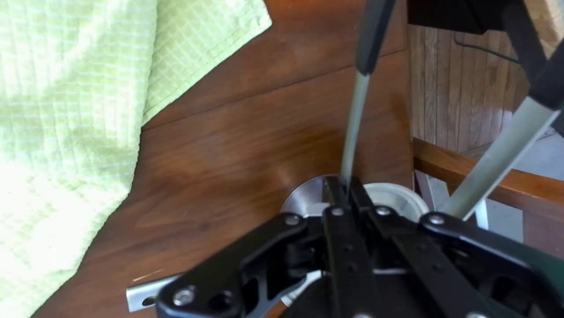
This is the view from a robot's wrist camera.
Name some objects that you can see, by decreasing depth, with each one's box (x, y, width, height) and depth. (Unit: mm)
1. wooden chair: [413, 138, 151, 120]; 329 mm
2. light green cloth: [0, 0, 271, 318]; 294 mm

